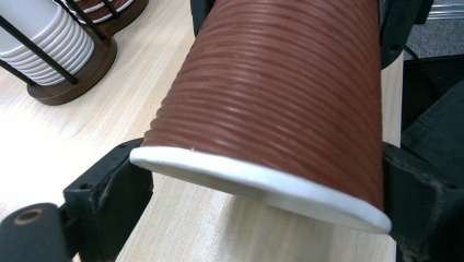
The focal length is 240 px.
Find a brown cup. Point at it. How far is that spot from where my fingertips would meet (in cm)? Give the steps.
Where the fingertips would meet: pixel (252, 146), depth ~ 11.4 cm
Brown cup: pixel (269, 111), depth ~ 5.4 cm
Forward = object depth - fingertip depth = 5.4 - 11.4 = -6.0 cm
Right of the fingertips ~ -0.1 cm
Down from the fingertips ~ -1.2 cm
Distance = sqrt(forward**2 + right**2 + down**2) = sqrt((-6.0)**2 + (-0.1)**2 + (-1.2)**2) = 6.1 cm
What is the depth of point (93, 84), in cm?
24.4
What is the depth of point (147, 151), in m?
0.062
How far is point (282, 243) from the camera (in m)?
0.127
